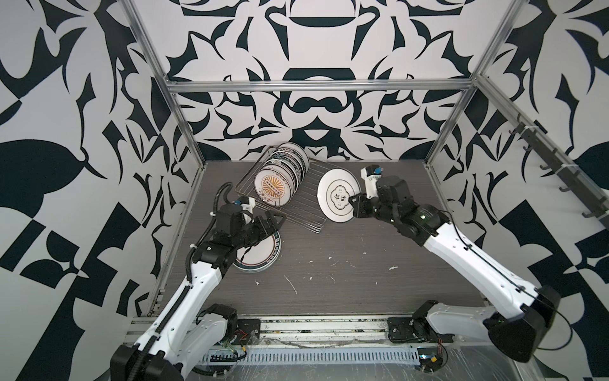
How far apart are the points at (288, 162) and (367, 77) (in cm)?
45.8
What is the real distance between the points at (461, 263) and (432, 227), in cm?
8.1
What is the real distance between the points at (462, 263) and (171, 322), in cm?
55.2
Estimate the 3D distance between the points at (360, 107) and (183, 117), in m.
0.774
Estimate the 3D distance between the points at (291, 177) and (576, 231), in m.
0.879
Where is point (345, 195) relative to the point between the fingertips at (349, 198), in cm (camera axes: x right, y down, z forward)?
-1.2, -1.2, 1.0
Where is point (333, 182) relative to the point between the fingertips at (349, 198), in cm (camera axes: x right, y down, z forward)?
-4.6, -5.3, 4.2
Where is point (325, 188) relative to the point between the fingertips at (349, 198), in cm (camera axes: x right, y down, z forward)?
-7.0, -3.2, 6.1
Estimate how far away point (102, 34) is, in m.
0.672
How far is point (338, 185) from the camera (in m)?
0.781
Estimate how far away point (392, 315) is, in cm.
78.9
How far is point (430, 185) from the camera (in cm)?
115.6
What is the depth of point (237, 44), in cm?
84.4
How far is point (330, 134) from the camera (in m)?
1.148
